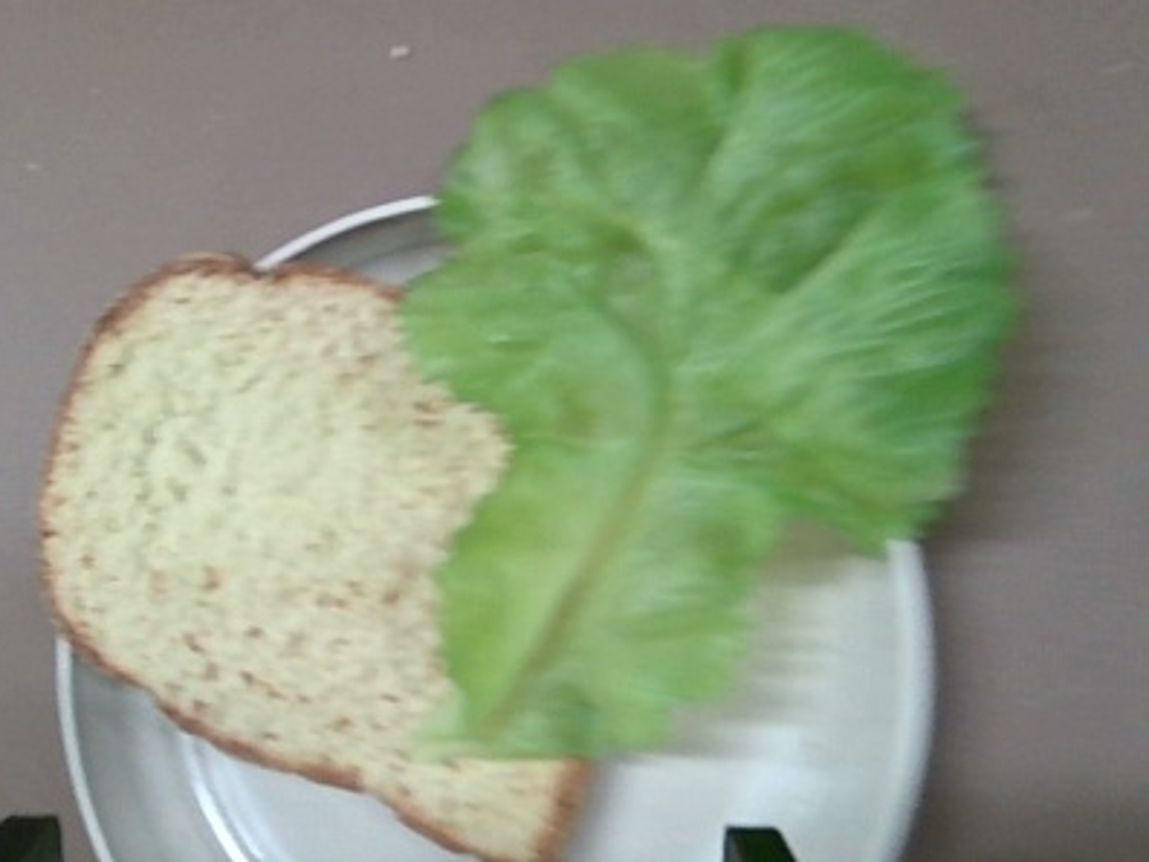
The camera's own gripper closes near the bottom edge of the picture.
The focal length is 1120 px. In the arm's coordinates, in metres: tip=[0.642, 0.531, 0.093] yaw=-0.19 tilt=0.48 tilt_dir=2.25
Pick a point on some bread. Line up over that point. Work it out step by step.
Bread: at (250, 539)
Spot straight below the gripper: (556, 790)
Offset right in the image ≈ -0.063 m
Offset up in the image ≈ 0.054 m
Image right, in the arm's axes = (cos(yaw), sin(yaw)) = (cos(-0.19), sin(-0.19)) = (0.982, -0.189)
Image up, in the arm's axes = (-sin(yaw), cos(yaw)) = (0.189, 0.982)
Move = offset right × image right + offset up × image up = -0.063 × (0.982, -0.189) + 0.054 × (0.189, 0.982) = (-0.052, 0.065) m
Goal = tip + move = (0.642, 0.531) + (-0.052, 0.065) = (0.590, 0.596) m
Length of the move = √((-0.052)² + 0.065²) = 0.083 m
Lined up to begin with (within 0.02 m)? 0.083 ≥ 0.02, so no
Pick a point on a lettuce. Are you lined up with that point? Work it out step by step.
Lettuce: at (701, 365)
Spot straight below the gripper: (556, 790)
Offset right in the image ≈ 0.037 m
Offset up in the image ≈ 0.083 m
Image right, in the arm's axes = (cos(yaw), sin(yaw)) = (cos(-0.19), sin(-0.19)) = (0.982, -0.189)
Image up, in the arm's axes = (-sin(yaw), cos(yaw)) = (0.189, 0.982)
Move = offset right × image right + offset up × image up = 0.037 × (0.982, -0.189) + 0.083 × (0.189, 0.982) = (0.052, 0.075) m
Goal = tip + move = (0.642, 0.531) + (0.052, 0.075) = (0.694, 0.606) m
Length of the move = √(0.052² + 0.075²) = 0.091 m
Lined up (within 0.02 m)? 0.091 ≥ 0.02, so no
